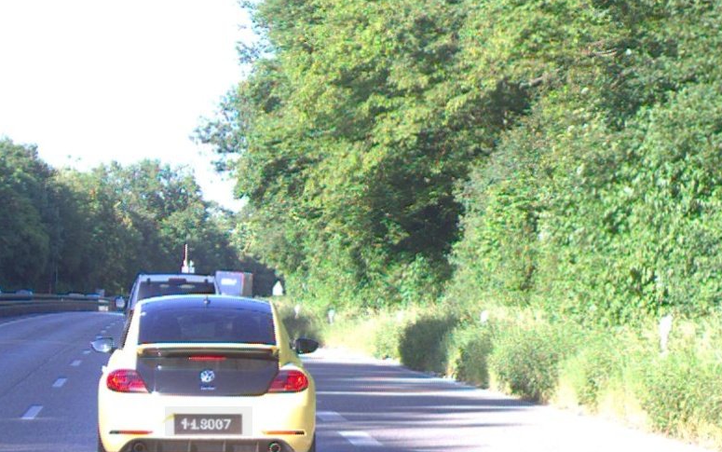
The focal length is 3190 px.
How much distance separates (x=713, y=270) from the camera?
175 feet

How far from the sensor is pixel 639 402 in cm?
3885

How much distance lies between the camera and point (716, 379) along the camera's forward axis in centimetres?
3293

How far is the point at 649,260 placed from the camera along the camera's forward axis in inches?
2166

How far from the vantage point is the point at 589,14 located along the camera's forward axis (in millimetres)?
53036

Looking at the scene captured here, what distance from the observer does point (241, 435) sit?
80.2ft

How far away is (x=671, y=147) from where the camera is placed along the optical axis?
178ft
